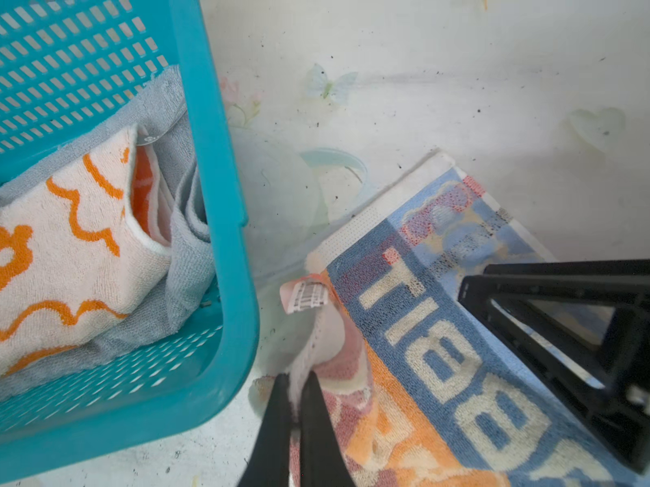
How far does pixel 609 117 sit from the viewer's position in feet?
0.70

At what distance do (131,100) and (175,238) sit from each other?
0.14 metres

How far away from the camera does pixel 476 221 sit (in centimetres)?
20.5

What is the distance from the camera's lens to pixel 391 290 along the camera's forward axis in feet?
0.66

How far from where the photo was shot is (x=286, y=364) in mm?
195

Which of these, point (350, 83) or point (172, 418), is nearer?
point (172, 418)

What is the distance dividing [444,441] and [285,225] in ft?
0.55

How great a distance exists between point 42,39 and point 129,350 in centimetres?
21.8

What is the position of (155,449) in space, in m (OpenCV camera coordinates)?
(-0.122, 0.138, 0.189)

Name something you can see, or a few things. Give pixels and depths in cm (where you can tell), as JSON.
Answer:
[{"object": "grey towel", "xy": [187, 252], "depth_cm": 14.5}, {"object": "barcode tag", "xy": [306, 295]}]

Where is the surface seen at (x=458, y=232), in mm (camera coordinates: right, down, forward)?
(92, -8, 204)

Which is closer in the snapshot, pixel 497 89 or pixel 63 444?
pixel 63 444

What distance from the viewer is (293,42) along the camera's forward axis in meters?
0.24

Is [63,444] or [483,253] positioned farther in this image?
[483,253]

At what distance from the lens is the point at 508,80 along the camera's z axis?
0.22 metres

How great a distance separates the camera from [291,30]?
0.801 ft

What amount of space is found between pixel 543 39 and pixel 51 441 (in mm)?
372

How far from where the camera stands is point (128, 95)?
218mm
